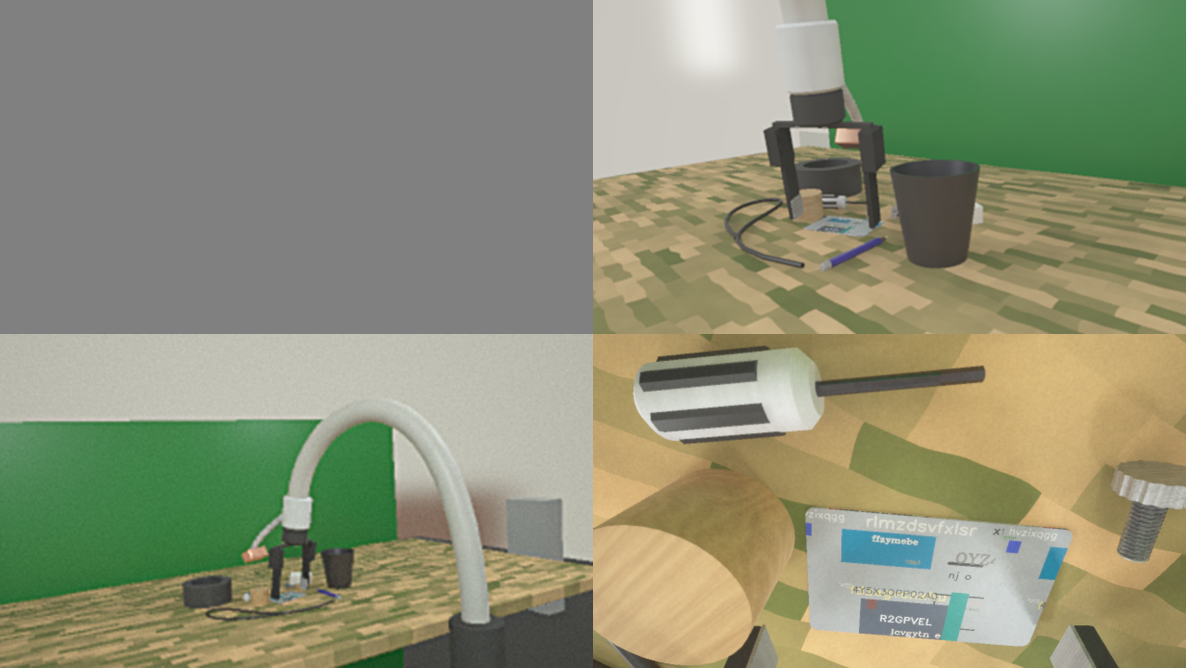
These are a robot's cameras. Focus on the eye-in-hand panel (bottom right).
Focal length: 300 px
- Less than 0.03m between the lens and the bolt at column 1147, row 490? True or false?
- False
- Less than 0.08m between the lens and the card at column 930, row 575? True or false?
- False
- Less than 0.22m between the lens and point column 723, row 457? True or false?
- True
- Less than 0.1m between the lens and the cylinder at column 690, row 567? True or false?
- True
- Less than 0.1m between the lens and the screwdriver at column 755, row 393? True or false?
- True
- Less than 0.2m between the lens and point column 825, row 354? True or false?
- True
